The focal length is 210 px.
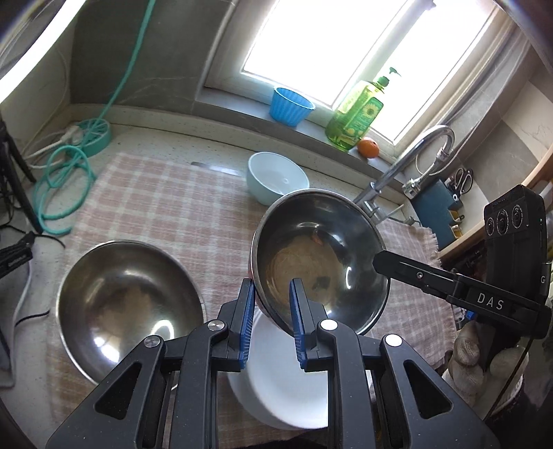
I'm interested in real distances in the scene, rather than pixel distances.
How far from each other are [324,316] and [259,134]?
0.47 meters

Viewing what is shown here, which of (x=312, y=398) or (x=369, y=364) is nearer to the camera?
(x=369, y=364)

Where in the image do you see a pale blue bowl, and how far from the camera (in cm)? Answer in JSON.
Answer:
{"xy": [276, 180], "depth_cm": 37.9}

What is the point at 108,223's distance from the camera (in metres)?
0.22

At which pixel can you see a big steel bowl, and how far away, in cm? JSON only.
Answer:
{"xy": [129, 304], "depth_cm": 17.2}

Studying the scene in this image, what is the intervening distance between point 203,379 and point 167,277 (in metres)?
0.15

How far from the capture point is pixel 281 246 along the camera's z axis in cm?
16.0

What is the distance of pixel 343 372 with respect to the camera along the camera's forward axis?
0.175 feet

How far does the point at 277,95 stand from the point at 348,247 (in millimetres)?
415

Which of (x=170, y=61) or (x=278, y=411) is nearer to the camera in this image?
(x=278, y=411)

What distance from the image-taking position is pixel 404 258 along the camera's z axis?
0.442 ft

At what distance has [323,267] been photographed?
17.3cm

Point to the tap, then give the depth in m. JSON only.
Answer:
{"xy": [411, 155], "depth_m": 0.367}

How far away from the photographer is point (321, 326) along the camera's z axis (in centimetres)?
7.7

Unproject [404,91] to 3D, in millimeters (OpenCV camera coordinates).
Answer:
(464, -487, 525)

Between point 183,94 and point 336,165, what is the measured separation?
17.33 inches

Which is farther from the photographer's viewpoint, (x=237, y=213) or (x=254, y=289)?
(x=237, y=213)

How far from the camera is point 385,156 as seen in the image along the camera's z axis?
69.2cm

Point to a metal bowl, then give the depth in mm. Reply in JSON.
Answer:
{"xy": [318, 262], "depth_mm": 173}

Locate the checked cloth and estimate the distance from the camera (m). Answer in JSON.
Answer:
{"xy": [166, 204], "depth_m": 0.283}

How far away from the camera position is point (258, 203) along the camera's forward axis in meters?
0.36

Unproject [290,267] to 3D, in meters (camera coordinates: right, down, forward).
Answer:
(0.014, 0.029, 0.161)
